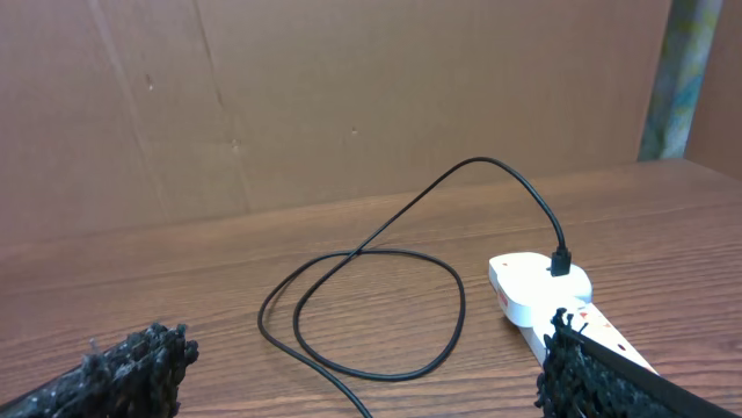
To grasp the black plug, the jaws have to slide right.
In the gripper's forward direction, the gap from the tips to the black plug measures 7.3 inches.
